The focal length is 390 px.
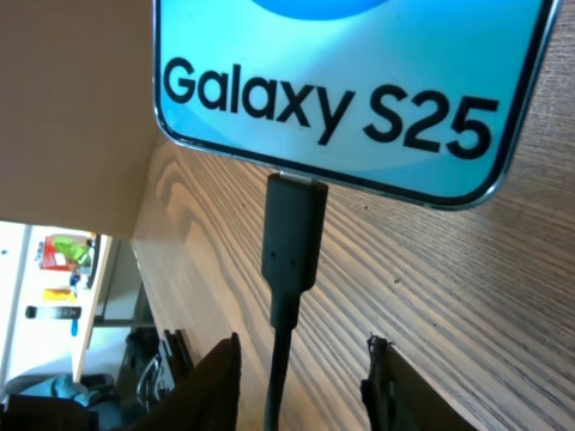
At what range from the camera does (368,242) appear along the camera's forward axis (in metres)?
0.21

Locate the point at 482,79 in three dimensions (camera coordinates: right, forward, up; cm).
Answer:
(2.7, 5.2, 1.9)

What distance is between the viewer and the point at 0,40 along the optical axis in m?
0.55

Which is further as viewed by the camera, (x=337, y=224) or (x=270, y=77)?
(x=337, y=224)

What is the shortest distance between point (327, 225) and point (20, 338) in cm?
233.9

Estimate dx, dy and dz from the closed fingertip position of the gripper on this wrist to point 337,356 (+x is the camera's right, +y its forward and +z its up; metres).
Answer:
(0.024, 0.125, -0.046)

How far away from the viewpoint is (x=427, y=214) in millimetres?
182

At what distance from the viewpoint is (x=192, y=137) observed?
0.08 meters

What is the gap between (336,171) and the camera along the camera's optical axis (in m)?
0.07

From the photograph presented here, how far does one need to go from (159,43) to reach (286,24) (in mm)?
29

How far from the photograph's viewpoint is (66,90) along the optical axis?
60.7cm

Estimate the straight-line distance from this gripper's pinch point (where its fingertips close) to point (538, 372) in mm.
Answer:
93

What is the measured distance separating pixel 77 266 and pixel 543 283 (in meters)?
2.08

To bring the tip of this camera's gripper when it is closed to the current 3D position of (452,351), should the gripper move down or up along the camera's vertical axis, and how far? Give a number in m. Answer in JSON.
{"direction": "down", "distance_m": 0.023}

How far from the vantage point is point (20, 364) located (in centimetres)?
207.4

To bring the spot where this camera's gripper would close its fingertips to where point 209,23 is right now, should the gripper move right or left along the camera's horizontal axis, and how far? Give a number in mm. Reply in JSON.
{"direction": "left", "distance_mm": 19}

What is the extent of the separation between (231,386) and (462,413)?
0.377 ft

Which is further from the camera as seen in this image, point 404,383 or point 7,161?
point 7,161

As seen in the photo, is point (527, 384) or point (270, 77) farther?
point (527, 384)

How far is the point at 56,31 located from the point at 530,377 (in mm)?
686

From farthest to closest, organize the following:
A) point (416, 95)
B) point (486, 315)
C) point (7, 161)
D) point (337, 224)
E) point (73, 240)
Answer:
point (73, 240) > point (7, 161) > point (337, 224) > point (486, 315) > point (416, 95)

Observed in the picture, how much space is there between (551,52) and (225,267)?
0.30 metres

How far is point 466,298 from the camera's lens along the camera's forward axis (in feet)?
0.52

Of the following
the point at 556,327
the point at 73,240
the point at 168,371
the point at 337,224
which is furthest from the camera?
the point at 73,240

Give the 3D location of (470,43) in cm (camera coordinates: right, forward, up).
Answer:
(2.5, 5.2, 2.4)

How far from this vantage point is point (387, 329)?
0.627ft

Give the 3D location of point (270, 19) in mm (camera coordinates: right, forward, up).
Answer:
(-3, 66, 33)
